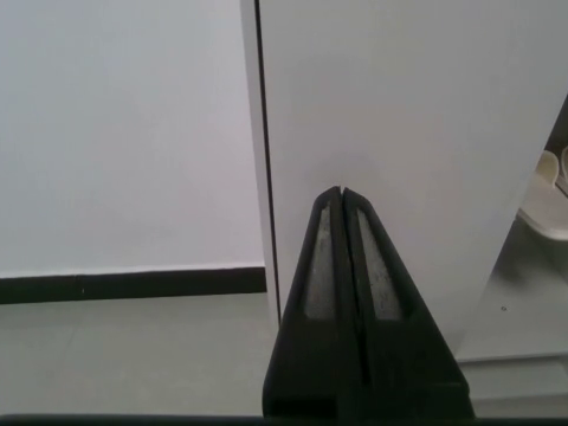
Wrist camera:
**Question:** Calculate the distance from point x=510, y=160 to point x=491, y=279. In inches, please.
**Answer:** 17.0 inches

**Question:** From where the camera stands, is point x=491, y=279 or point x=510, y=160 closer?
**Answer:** point x=510, y=160

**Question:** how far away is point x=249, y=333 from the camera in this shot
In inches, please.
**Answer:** 32.5 inches

